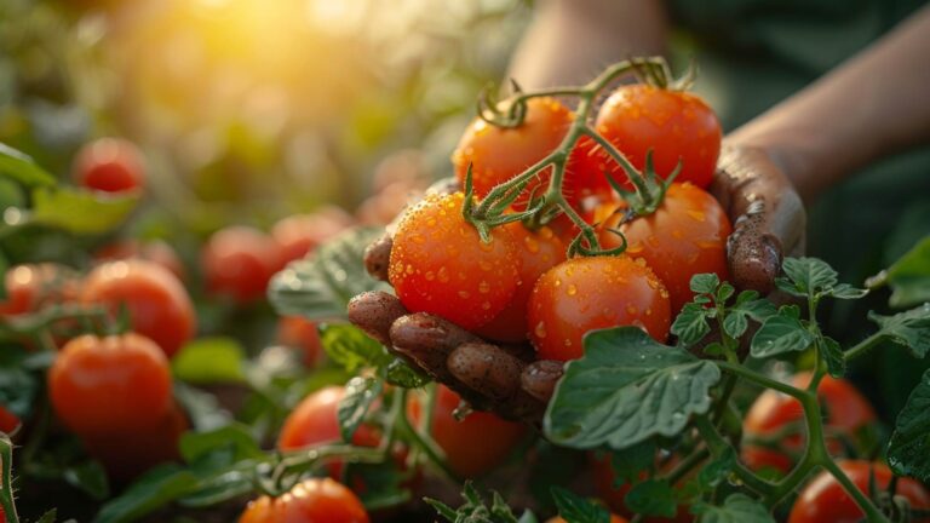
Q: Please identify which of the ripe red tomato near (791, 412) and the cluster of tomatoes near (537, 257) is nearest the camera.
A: the cluster of tomatoes
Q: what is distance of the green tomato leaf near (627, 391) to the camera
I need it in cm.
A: approx. 50.2 centimetres
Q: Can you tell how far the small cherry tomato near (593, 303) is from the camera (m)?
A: approx. 0.536 metres
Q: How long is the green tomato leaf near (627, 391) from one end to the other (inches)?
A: approx. 2.3 inches
